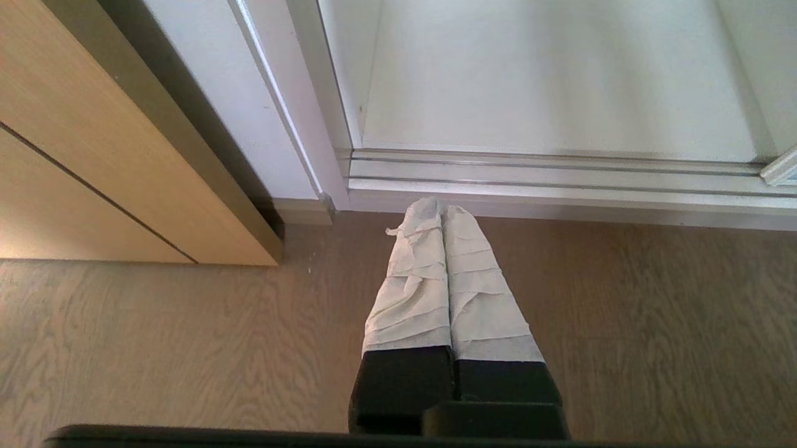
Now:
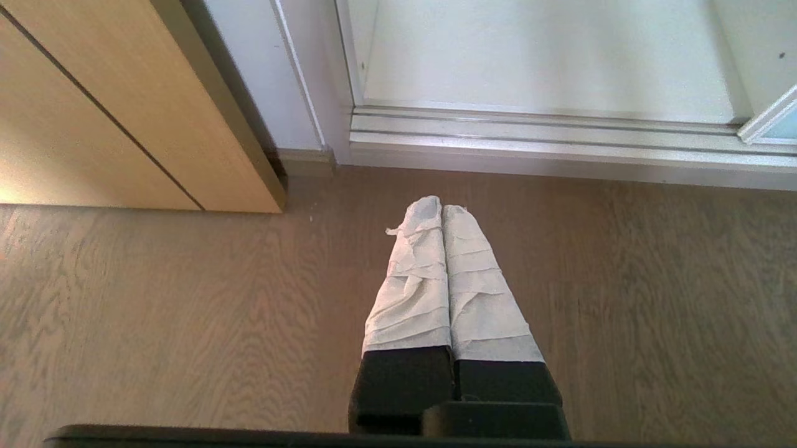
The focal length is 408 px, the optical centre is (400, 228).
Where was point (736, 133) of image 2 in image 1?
[759, 174]
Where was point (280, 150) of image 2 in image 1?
[275, 200]
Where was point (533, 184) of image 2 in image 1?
[542, 229]
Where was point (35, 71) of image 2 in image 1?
[3, 152]
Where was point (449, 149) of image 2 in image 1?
[454, 195]
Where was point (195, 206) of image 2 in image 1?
[187, 260]
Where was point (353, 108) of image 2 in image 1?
[352, 152]
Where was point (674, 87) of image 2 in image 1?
[690, 123]
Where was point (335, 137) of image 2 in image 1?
[332, 185]
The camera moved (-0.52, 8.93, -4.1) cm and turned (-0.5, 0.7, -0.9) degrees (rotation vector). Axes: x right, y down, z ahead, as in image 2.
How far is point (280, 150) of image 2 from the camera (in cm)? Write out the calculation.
In image 1: (275, 200)
Lens distortion: small
With the camera's turn undone = (275, 200) rotated by (0.5, -0.7, 0.9) degrees = (270, 194)
Parallax in y = 194 - 150 = 44 px
Pixels from centre = 194 - 228 = -34 px
Depth = (focal length * move down - pixels from centre * move ahead) / parallax = (408 * 8.93 - (-34) * (-4.1)) / 44 = (3643.44 - 139.4) / 44 = 3504.04 / 44 = 79.6 cm
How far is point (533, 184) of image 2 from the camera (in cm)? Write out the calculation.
In image 1: (542, 229)
Lens distortion: small
With the camera's turn undone = (542, 229) rotated by (0.5, -0.7, 0.9) degrees = (536, 228)
Parallax in y = 228 - 184 = 44 px
Pixels from centre = 228 - 228 = 0 px
Depth = (focal length * move down - pixels from centre * move ahead) / parallax = (408 * 8.93 - 0 * (-4.1)) / 44 = (3643.44 - 0) / 44 = 3643.44 / 44 = 82.8 cm
